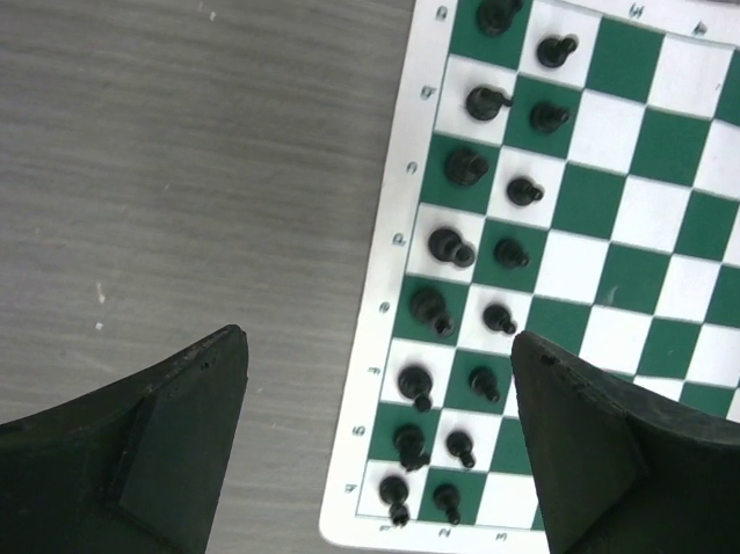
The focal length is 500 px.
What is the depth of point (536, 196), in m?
0.25
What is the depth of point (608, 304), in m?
0.29
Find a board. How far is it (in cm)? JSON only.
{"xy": [705, 165], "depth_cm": 27.5}
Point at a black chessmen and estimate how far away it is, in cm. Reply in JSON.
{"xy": [555, 49], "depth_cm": 24.4}
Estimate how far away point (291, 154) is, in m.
0.25
